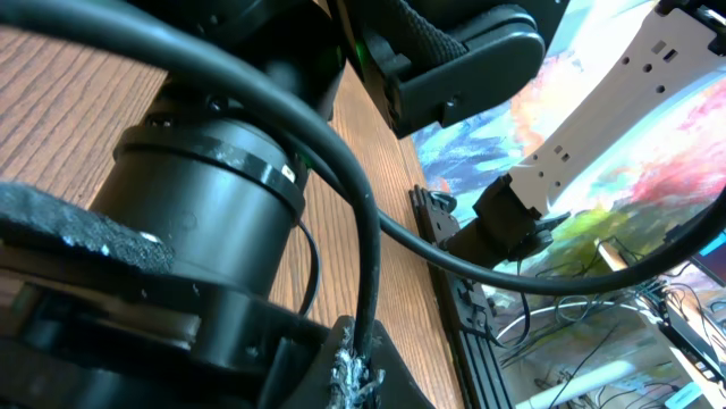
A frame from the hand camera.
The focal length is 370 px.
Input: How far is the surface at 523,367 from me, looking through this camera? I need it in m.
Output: The camera sees the surface at 523,367 at a depth of 1.697m.
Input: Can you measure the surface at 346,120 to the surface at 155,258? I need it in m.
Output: The estimated distance from the surface at 155,258 to the surface at 346,120 is 0.560m.
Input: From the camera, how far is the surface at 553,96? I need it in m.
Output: From where the picture was taken, the surface at 553,96 is about 0.966m away.
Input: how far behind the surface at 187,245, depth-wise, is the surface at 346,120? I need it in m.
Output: The surface at 346,120 is farther from the camera than the surface at 187,245 by 0.527m.
